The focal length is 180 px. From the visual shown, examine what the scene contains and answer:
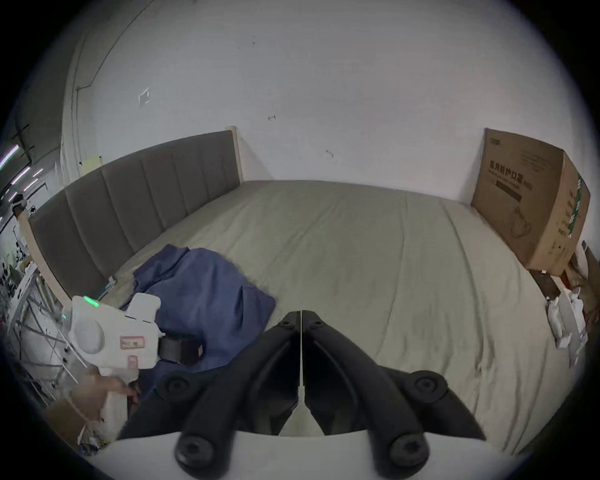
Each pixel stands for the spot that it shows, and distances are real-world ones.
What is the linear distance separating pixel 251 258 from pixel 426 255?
464 millimetres

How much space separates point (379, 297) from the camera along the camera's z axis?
31.4cm

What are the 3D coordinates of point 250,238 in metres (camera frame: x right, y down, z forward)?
(-0.147, -0.004, 0.510)

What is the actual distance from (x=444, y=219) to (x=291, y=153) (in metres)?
0.859

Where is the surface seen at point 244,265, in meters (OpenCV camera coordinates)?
(-0.133, 0.061, 0.413)

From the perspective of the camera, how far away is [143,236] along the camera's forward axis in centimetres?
51.2

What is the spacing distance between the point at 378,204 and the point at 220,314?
2.235 feet

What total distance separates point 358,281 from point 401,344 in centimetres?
15.8

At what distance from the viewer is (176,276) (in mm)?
366

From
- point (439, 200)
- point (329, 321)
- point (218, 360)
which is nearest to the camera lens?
point (218, 360)

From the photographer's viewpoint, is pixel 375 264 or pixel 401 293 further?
pixel 375 264

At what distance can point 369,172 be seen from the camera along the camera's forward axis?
88.6 cm

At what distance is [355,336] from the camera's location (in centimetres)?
25.5

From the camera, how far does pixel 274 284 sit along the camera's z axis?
36.1 cm

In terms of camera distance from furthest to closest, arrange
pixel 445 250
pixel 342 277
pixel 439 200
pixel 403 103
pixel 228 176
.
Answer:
pixel 228 176 > pixel 439 200 > pixel 403 103 > pixel 445 250 > pixel 342 277

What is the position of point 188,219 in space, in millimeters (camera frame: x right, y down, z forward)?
(-484, -91, 672)

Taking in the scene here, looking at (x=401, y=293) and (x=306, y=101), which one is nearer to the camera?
(x=401, y=293)

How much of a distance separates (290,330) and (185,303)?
33.9cm

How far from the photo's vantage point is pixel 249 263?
0.416 metres

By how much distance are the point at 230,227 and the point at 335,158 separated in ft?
2.219

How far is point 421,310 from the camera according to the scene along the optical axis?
27.3cm

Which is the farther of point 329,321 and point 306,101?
point 306,101

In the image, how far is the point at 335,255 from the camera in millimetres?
428
